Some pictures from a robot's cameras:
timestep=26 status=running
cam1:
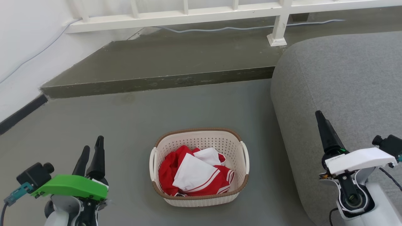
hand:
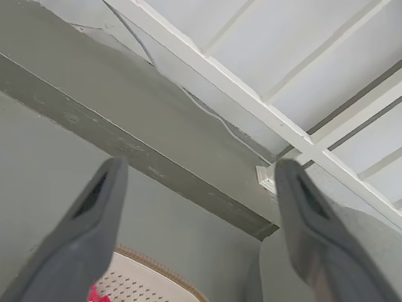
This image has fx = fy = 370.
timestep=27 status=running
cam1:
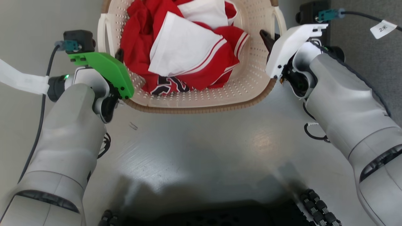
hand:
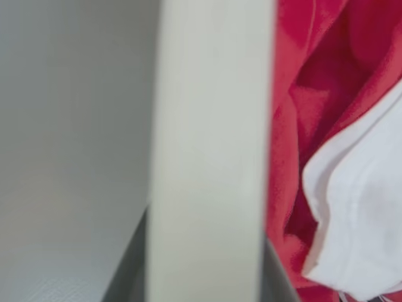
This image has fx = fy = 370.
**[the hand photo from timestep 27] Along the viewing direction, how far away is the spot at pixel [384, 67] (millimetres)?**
100

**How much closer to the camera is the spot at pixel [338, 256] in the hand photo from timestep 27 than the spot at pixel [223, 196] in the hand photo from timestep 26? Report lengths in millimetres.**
784

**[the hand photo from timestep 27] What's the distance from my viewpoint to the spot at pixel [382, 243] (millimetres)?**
116

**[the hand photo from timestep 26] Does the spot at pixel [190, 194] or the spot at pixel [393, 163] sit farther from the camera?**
spot at pixel [393, 163]

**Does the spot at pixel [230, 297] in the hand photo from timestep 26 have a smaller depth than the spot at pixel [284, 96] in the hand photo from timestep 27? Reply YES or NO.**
NO

